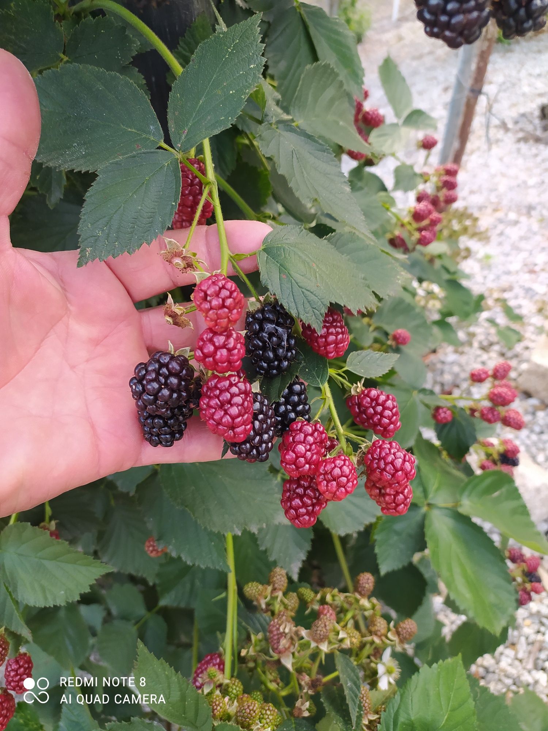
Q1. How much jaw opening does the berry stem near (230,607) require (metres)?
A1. 0.004 m

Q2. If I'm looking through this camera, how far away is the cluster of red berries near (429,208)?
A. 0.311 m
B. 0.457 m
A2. B

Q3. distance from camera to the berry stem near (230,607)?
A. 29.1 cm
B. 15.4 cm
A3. A

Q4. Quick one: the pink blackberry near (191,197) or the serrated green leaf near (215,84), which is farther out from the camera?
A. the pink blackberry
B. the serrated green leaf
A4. A

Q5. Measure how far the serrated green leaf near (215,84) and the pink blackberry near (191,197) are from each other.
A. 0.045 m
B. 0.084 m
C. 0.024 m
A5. A

